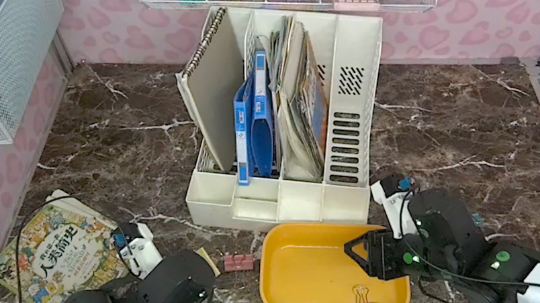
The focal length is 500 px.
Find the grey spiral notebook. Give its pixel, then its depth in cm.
(209, 76), 86.8 cm
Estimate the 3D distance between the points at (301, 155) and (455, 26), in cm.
51.7
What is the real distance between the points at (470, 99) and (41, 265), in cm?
95.5
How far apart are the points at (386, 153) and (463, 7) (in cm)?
39.1
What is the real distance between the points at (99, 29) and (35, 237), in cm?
49.8
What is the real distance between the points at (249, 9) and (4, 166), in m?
0.59
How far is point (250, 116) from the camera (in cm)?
86.0
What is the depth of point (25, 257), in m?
0.92
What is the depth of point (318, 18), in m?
0.95
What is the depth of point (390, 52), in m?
1.25
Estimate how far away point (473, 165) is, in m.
1.04
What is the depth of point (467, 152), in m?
1.07
